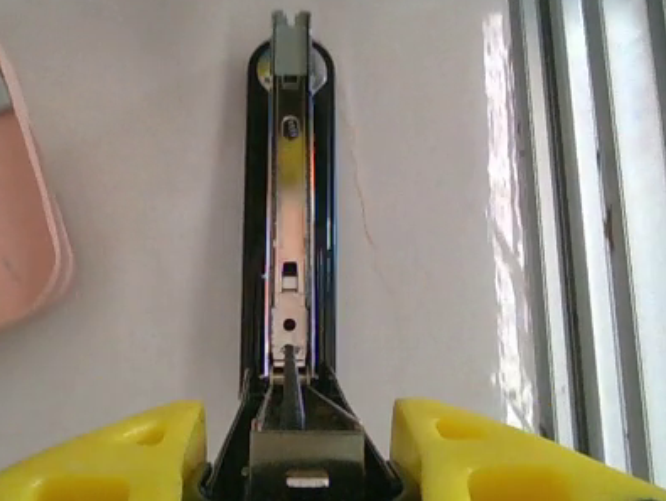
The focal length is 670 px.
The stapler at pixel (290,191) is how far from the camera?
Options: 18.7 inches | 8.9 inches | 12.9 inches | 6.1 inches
8.9 inches
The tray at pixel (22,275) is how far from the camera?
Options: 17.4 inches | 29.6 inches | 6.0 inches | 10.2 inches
10.2 inches
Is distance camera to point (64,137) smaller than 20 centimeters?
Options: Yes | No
No
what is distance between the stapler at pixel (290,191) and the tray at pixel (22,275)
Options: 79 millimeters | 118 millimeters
118 millimeters
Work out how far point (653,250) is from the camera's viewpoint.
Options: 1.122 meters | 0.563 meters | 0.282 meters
0.282 meters
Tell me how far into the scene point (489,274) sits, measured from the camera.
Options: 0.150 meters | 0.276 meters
0.276 meters
